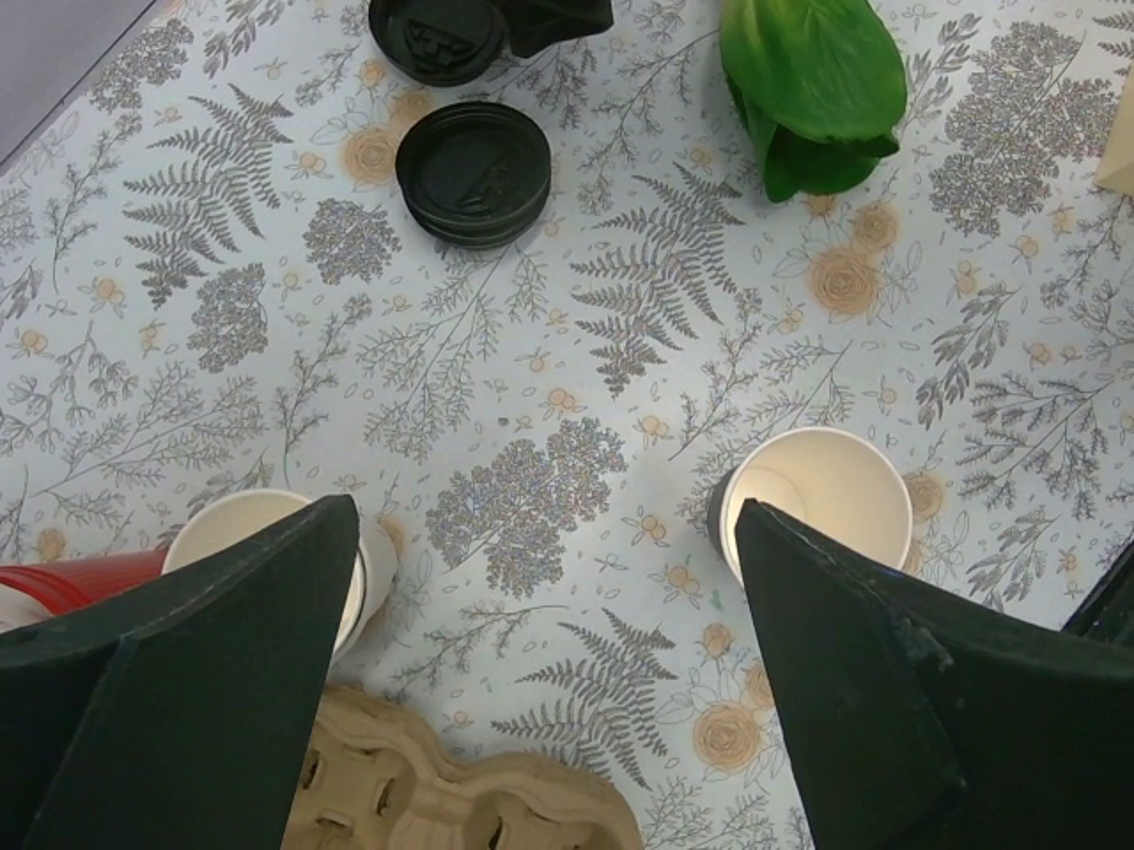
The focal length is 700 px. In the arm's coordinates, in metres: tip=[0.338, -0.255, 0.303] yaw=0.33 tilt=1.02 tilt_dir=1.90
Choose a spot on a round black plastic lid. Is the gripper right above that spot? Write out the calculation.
Round black plastic lid: at (443, 43)
Spot straight below the gripper: (550, 526)
Offset right in the picture ≈ -0.072 m
Offset up in the picture ≈ 0.312 m
Picture right, in the arm's axes = (cos(yaw), sin(yaw)) = (cos(0.33), sin(0.33)) = (0.946, 0.324)
Picture up, in the arm's axes = (-sin(yaw), cos(yaw)) = (-0.324, 0.946)
Move = offset right × picture right + offset up × picture up = -0.072 × (0.946, 0.324) + 0.312 × (-0.324, 0.946) = (-0.169, 0.272) m
New position = tip + move = (0.338, -0.255) + (-0.169, 0.272) = (0.169, 0.017) m
Length of the move = √((-0.169)² + 0.272²) = 0.320 m
Lined up (within 0.02 m)? 0.320 ≥ 0.02, so no
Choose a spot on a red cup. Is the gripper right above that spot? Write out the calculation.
Red cup: at (68, 585)
Spot straight below the gripper: (550, 526)
Offset right in the picture ≈ -0.209 m
Offset up in the picture ≈ -0.028 m
Picture right, in the arm's axes = (cos(yaw), sin(yaw)) = (cos(0.33), sin(0.33)) = (0.946, 0.324)
Picture up, in the arm's axes = (-sin(yaw), cos(yaw)) = (-0.324, 0.946)
Move = offset right × picture right + offset up × picture up = -0.209 × (0.946, 0.324) + (-0.028) × (-0.324, 0.946) = (-0.189, -0.094) m
New position = tip + move = (0.338, -0.255) + (-0.189, -0.094) = (0.149, -0.349) m
Length of the move = √((-0.189)² + (-0.094)²) = 0.211 m
Lined up (within 0.02 m)? 0.211 ≥ 0.02, so no
